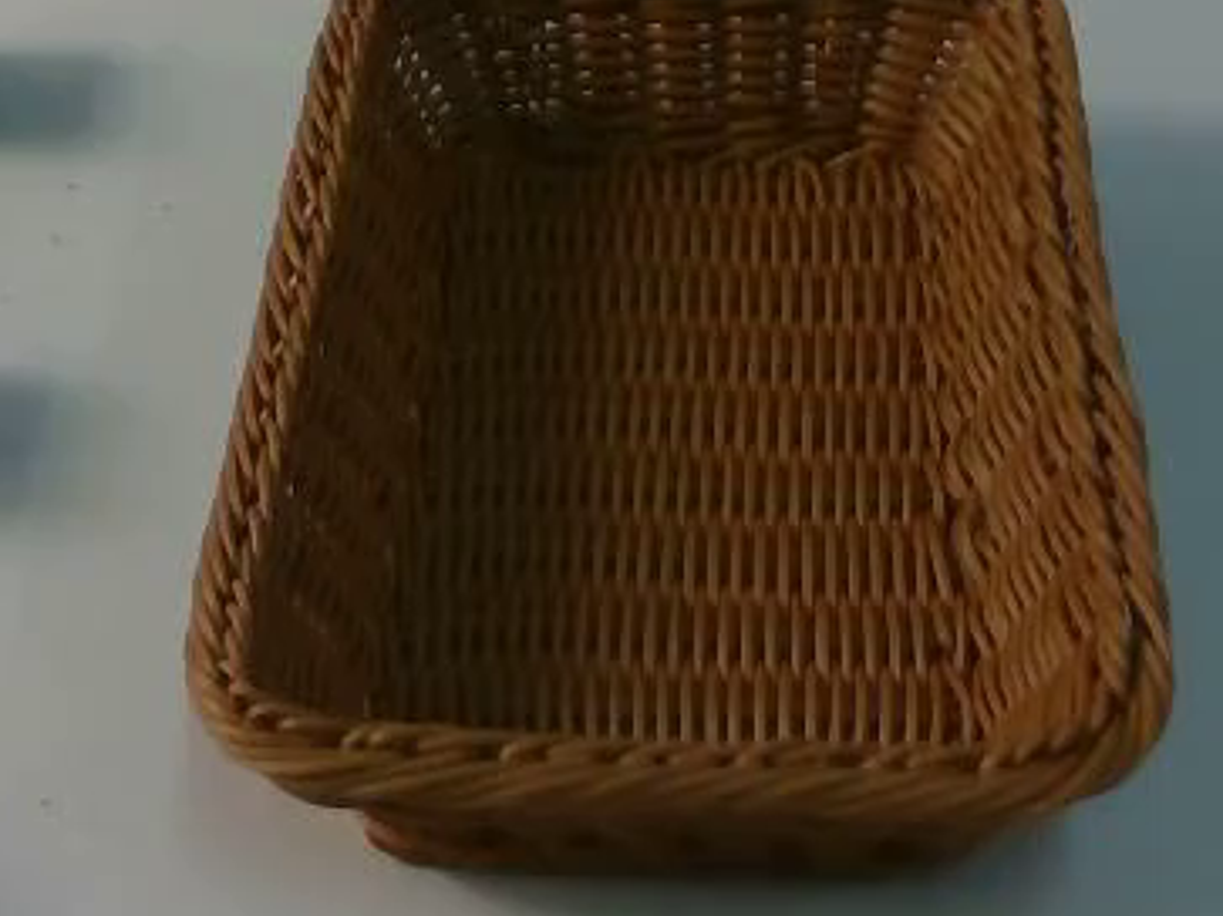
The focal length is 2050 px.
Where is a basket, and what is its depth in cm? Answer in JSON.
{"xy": [675, 426], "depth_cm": 53.7}
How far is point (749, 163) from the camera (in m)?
0.61
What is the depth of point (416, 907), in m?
0.45
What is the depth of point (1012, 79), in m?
0.54
